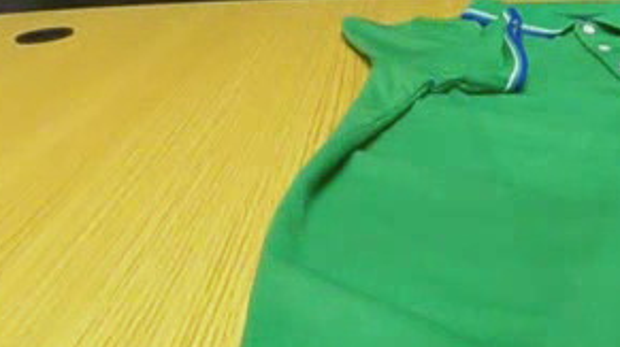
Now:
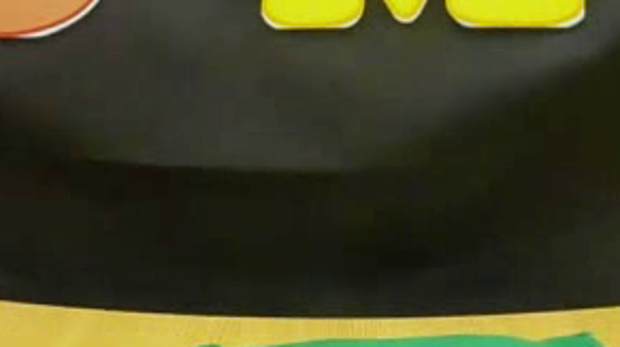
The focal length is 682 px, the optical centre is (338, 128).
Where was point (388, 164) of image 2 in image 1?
out of view
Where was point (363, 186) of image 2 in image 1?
out of view
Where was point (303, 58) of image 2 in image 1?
out of view
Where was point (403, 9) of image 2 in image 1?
out of view
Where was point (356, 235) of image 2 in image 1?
out of view
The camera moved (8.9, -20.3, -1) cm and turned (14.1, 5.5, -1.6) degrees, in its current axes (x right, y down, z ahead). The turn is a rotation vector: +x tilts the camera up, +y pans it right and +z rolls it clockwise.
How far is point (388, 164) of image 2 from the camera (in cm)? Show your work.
In image 1: out of view, so can't triangulate
Depth ≈ 68.8 cm
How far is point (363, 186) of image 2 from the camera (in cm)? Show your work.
In image 1: out of view, so can't triangulate
Depth ≈ 69.8 cm
